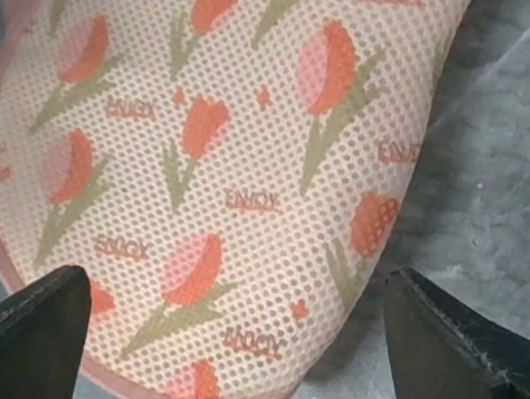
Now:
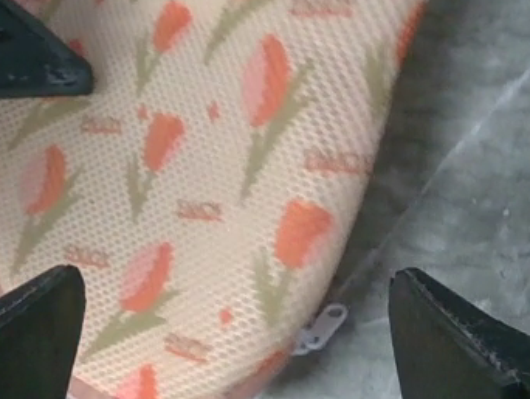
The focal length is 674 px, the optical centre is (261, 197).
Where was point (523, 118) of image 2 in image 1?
[499, 99]
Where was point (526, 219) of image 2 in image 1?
[497, 193]
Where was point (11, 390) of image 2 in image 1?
on the gripper
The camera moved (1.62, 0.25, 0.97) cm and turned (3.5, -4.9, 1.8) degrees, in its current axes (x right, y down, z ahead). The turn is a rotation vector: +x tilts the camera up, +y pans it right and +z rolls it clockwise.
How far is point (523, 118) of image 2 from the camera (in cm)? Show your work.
Match in image 1: (499, 99)
Lens distortion: small
Corrected for the turn = (499, 99) rotated by (-3.5, 4.9, -1.8) degrees = (561, 130)
Shift in x = 561 - 523 = 38 px
Pixels from centre = 561 - 261 = 300 px
Depth = (focal length × move right - pixels from centre × move ahead) / shift = (674 × 1.62 - 300 × 0.97) / 38 = (1091.88 - 291) / 38 = 800.88 / 38 = 21.1 cm
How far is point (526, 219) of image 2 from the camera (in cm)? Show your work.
Match in image 1: (497, 193)
Lens distortion: small
Corrected for the turn = (497, 193) rotated by (-3.5, 4.9, -1.8) degrees = (565, 226)
Shift in x = 565 - 526 = 39 px
Pixels from centre = 565 - 261 = 304 px
Depth = (focal length × move right - pixels from centre × move ahead) / shift = (674 × 1.62 - 304 × 0.97) / 39 = (1091.88 - 294.88) / 39 = 797 / 39 = 20.4 cm
